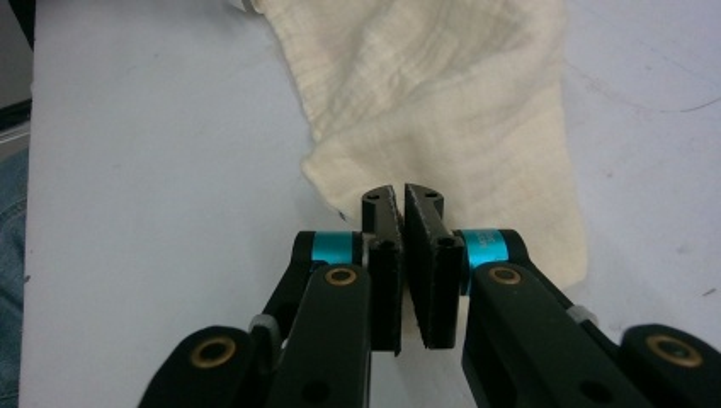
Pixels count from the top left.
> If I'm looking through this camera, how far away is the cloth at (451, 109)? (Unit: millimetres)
147 mm
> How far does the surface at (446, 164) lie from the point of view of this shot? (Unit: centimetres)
13.7 cm
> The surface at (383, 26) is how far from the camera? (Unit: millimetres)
186 mm
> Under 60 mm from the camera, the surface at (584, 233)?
no
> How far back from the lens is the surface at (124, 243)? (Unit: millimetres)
155 mm
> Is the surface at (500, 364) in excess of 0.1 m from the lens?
no
